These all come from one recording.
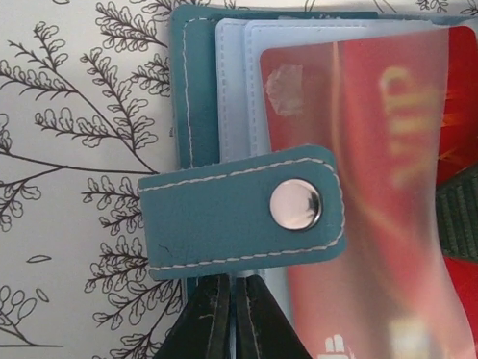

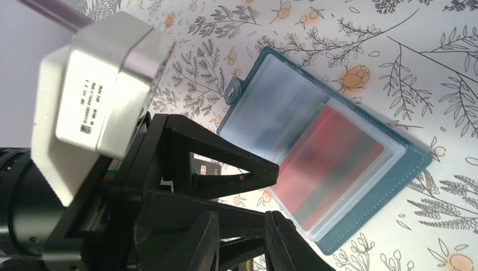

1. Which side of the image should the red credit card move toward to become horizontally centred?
Left
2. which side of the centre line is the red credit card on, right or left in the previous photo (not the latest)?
Right
